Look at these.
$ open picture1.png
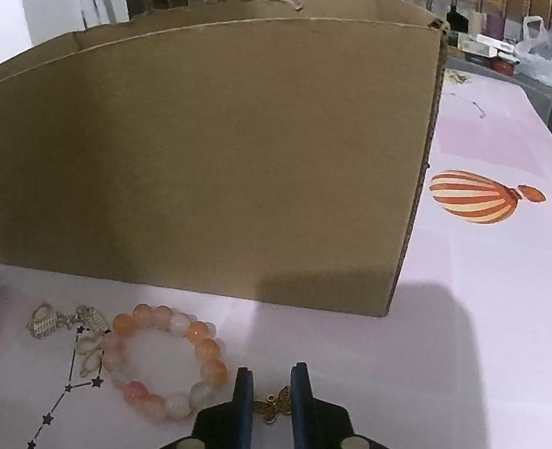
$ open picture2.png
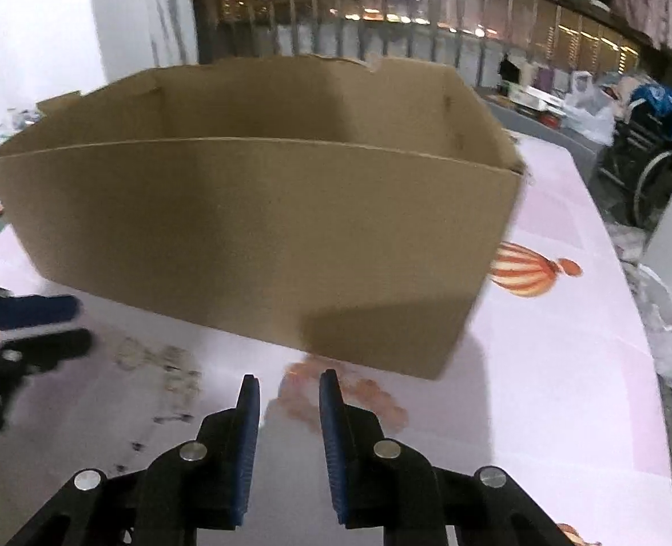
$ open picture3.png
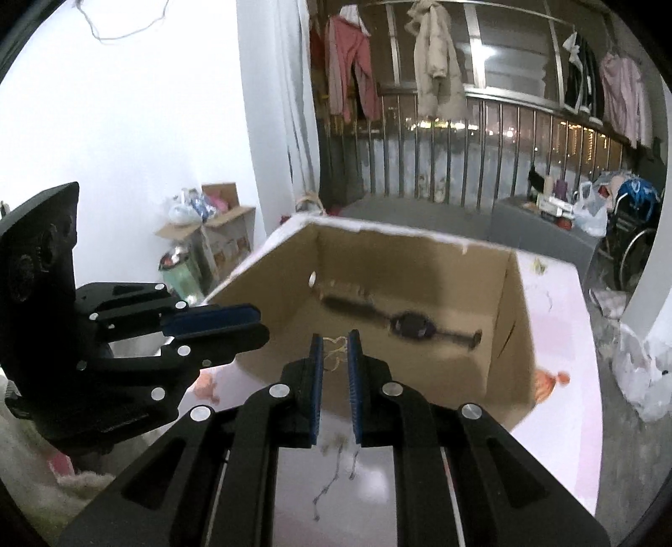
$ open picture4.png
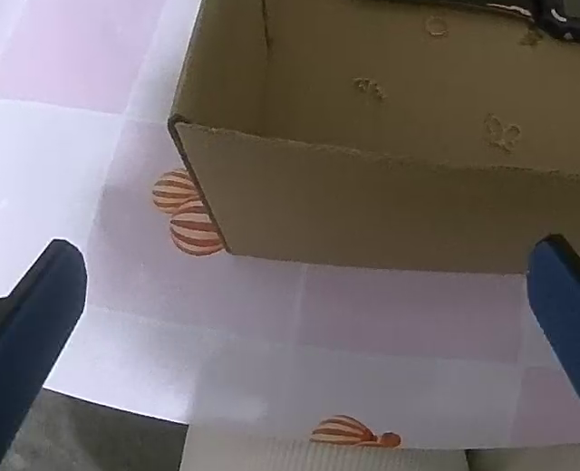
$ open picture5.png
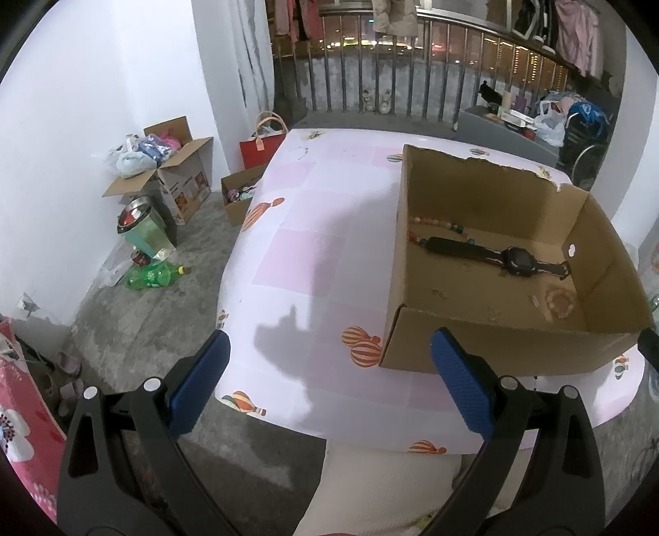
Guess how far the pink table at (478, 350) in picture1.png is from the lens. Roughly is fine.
5 in
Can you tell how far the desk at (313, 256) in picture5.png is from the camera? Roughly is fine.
12 in
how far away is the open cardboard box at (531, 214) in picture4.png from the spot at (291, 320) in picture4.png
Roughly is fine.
4 in
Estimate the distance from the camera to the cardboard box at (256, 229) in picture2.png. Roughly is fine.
5 in
